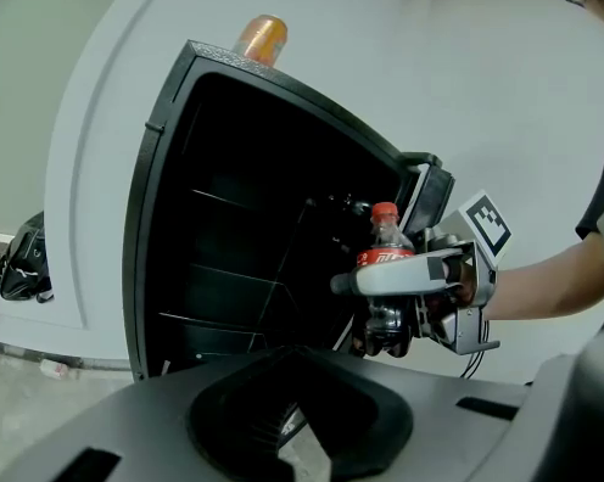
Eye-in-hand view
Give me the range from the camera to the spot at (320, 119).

0.210 metres

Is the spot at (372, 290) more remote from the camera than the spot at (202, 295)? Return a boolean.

False

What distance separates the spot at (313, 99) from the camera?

0.197 metres

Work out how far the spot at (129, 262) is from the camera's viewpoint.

0.174 metres

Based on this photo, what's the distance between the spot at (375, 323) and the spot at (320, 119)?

0.240 metres

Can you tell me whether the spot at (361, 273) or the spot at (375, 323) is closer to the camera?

The spot at (361, 273)

